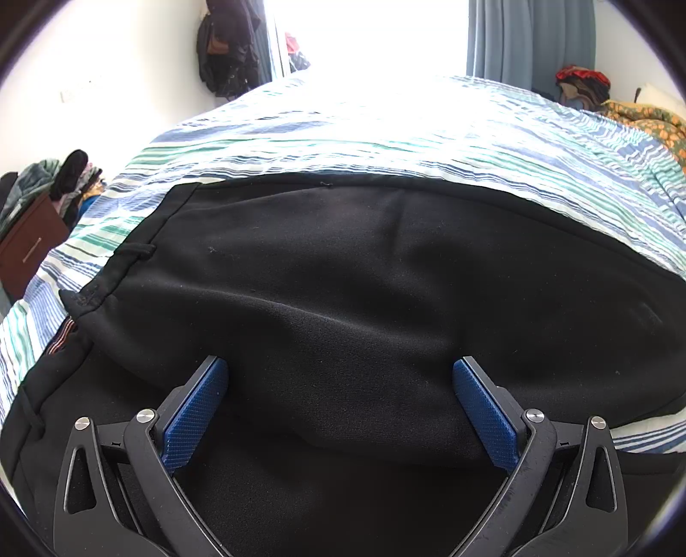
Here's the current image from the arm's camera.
Relative to the camera, is the point at 214,129 farther off than the point at 279,421? Answer yes or no.
Yes

Next, the distance between the point at 471,90 and the point at 487,225.
38.5 inches

need distance the point at 279,421 to the point at 214,129
19.4 inches

At what distance from the camera does the point at 471,90 appear?
27.9 inches

The point at 481,141 and the point at 238,108: distance?
20.8 inches

Quick one: depth of the point at 315,366?
3.8 inches

